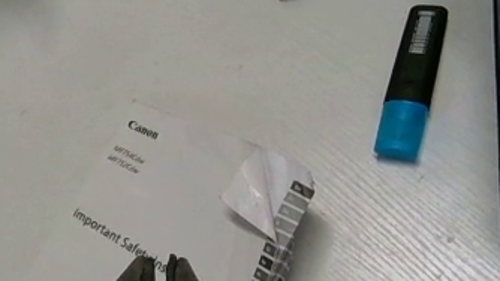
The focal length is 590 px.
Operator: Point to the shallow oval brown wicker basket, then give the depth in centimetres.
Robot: I can't answer that: there isn't a shallow oval brown wicker basket in the photo.
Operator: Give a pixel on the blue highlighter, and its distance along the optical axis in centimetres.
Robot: (410, 82), 35.9 cm
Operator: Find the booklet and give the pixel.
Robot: (157, 169)
